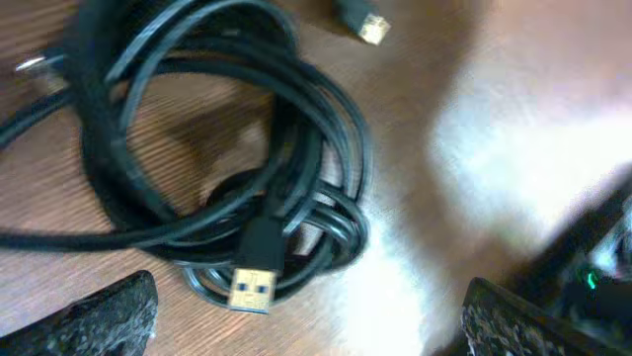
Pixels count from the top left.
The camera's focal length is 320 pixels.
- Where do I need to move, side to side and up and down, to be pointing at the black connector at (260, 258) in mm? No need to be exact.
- The planar move that aligns the end effector with the black connector at (260, 258) is 17 mm to the left and 5 mm up.
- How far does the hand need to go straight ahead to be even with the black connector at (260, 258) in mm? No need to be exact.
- The approach depth from the fingertips to the black connector at (260, 258) is about 9 mm.
